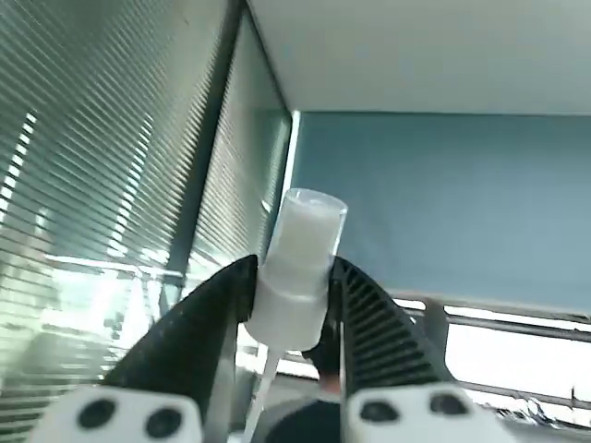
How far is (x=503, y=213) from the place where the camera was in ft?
3.76

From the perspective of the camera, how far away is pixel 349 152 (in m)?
1.24

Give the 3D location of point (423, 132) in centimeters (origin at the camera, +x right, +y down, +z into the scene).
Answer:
(34.7, -26.2, 122.5)

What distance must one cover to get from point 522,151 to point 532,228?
0.22 m

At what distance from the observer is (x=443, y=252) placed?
114.7cm

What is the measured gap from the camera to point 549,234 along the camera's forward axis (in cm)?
111.7

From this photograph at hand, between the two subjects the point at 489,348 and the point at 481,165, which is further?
the point at 489,348

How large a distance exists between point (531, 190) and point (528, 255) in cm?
17.9

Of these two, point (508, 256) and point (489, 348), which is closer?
point (508, 256)

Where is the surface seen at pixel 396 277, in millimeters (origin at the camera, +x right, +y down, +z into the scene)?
(253, 154, 1153)

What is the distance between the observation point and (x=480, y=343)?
66.96 inches

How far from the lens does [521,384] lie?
5.415 ft

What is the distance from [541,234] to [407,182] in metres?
0.38

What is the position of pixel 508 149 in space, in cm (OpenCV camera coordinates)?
(57.4, -20.5, 118.0)

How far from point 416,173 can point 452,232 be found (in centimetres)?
19.4

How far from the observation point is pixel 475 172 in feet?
3.87

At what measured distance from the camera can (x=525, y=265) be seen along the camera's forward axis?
43.77 inches

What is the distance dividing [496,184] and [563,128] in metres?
0.25

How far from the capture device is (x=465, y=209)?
1.16m

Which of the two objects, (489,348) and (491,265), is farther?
(489,348)

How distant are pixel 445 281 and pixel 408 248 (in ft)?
0.42
